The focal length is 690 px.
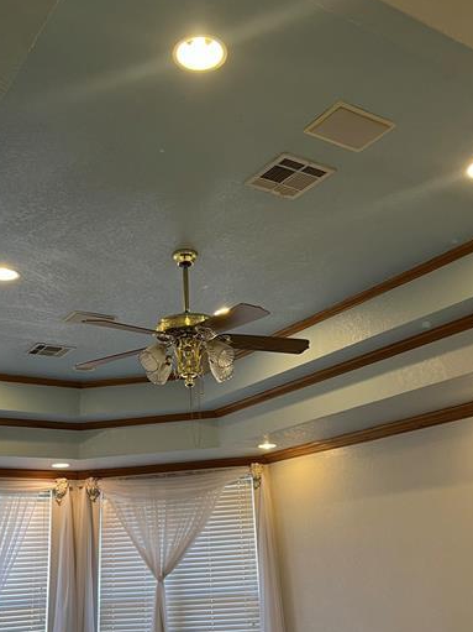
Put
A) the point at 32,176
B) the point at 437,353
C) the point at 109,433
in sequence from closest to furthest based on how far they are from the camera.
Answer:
the point at 32,176 → the point at 437,353 → the point at 109,433

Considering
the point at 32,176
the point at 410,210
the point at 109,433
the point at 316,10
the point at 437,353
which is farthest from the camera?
the point at 109,433

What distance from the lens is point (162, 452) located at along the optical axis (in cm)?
547

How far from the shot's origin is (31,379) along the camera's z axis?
511 cm

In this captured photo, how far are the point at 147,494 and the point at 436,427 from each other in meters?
2.55

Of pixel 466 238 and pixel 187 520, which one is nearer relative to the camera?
pixel 466 238

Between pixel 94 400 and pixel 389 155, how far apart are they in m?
3.40

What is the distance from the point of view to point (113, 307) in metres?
3.89

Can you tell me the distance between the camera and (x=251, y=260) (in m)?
3.45

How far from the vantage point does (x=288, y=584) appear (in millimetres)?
5627

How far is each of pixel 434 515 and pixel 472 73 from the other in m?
3.59

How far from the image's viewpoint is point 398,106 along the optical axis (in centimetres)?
237

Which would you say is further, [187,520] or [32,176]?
[187,520]

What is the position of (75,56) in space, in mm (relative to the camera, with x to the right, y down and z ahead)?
(-476, -769, 2000)

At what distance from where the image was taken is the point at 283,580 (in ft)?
18.6

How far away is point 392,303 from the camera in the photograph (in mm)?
3834

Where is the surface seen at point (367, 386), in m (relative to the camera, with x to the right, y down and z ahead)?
(0.79, 0.43, 4.25)

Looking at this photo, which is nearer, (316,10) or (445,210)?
(316,10)

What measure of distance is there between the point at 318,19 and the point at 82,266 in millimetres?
1843

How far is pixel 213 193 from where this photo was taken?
9.23ft

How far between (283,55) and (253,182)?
2.36 ft

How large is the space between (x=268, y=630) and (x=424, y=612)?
140 centimetres

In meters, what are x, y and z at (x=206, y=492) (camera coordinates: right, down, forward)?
(-0.26, 1.50, 5.92)
